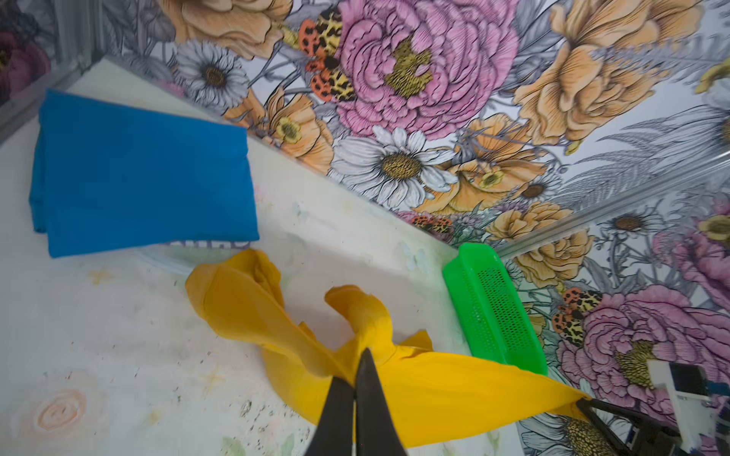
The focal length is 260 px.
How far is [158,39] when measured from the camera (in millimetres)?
455

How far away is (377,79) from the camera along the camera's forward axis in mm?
502

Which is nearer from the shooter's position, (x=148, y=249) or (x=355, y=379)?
(x=355, y=379)

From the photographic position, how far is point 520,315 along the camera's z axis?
2.645ft

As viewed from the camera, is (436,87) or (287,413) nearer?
(287,413)

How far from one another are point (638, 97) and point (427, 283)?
0.585m

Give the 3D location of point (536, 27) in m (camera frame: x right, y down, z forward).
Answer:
(0.308, -0.305, 0.435)

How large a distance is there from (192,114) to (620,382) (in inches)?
44.39

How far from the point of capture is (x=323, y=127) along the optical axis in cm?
58.6

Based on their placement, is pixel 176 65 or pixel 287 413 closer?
pixel 287 413

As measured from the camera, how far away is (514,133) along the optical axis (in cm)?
59.0

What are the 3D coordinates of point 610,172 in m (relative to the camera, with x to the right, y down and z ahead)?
(0.672, -0.114, 0.674)

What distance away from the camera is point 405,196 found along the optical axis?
0.755m

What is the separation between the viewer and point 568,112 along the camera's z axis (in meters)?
0.549

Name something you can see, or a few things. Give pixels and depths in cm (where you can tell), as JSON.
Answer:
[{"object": "bright green perforated basket", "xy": [493, 308]}, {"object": "bright blue t-shirt", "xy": [145, 178], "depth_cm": 36.0}]

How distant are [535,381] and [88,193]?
23.79 inches

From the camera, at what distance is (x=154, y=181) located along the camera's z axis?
36.5cm

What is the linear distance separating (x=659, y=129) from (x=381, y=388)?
2.853ft
